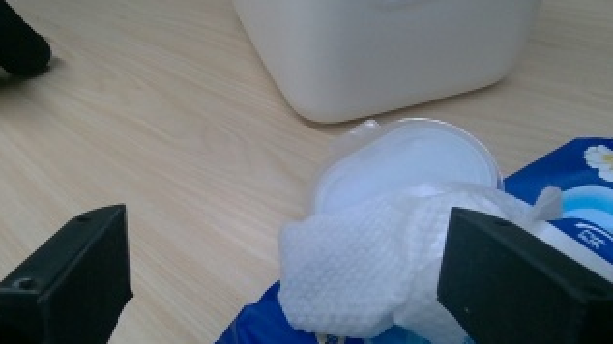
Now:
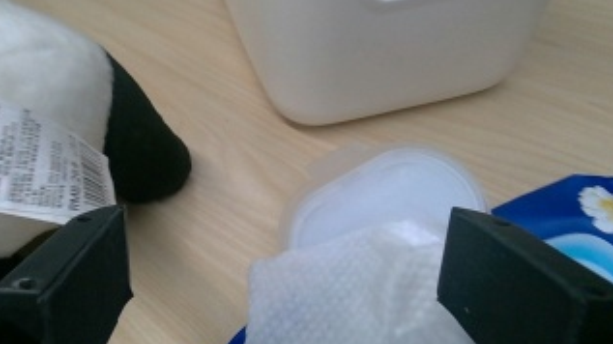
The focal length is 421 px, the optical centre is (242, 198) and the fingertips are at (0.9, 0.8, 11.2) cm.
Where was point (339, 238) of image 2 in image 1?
[361, 203]
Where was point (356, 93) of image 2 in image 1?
[368, 90]
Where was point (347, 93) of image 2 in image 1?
[359, 90]
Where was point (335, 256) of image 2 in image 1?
[358, 217]
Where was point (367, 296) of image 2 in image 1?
[391, 243]
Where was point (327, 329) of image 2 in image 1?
[356, 272]
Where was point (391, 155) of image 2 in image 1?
[404, 130]
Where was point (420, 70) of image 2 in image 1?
[427, 66]
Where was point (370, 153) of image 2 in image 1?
[384, 130]
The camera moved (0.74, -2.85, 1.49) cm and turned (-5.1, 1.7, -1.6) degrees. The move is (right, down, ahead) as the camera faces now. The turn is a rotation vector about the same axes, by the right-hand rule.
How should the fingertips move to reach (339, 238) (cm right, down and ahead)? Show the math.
Same point in image 1: (361, 203)
Lens distortion: small
With the camera's turn undone = (361, 203) rotated by (5.1, -1.7, 1.6) degrees = (348, 169)
Parallax in y = 169 - 238 = -69 px
Pixels from centre = 169 - 198 = -29 px
Depth = (focal length * move down - pixels from centre * move ahead) / parallax = (421 * (-2.85) - (-29) * 1.49) / (-69) = (-1199.85 - (-43.21)) / (-69) = -1156.64 / (-69) = 16.8 cm
Right of the camera = (x - centre x) * depth / focal length = (339 - 242) * 16.8 / 421 = 3.9 cm
Down from the camera = (y - centre y) * depth / focal length = (238 - 198) * 16.8 / 421 = 1.6 cm
From the fingertips = (right, down, depth) - fingertips = (3.9, 1.6, 16.8) - (0.9, 0.8, 11.2) = (3.0, 0.8, 5.6) cm
If I closed now, would that point be between the fingertips? no
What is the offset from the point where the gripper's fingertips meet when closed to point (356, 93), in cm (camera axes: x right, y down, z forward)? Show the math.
Same point in image 1: (368, 90)
Lens distortion: small
With the camera's turn undone = (368, 90) rotated by (5.1, -1.7, 1.6) degrees = (361, 54)
Parallax in y = 54 - 93 = -39 px
Pixels from centre = 54 - 198 = -144 px
Depth = (focal length * move down - pixels from centre * move ahead) / parallax = (421 * (-2.85) - (-144) * 1.49) / (-39) = (-1199.85 - (-214.56)) / (-39) = -985.29 / (-39) = 25.3 cm
Right of the camera = (x - centre x) * depth / focal length = (356 - 242) * 25.3 / 421 = 6.9 cm
Down from the camera = (y - centre y) * depth / focal length = (93 - 198) * 25.3 / 421 = -6.3 cm
From the fingertips = (right, down, depth) - fingertips = (6.9, -6.3, 25.3) - (0.9, 0.8, 11.2) = (6.0, -7.1, 14.1) cm
If I closed now, would that point be between the fingertips? no
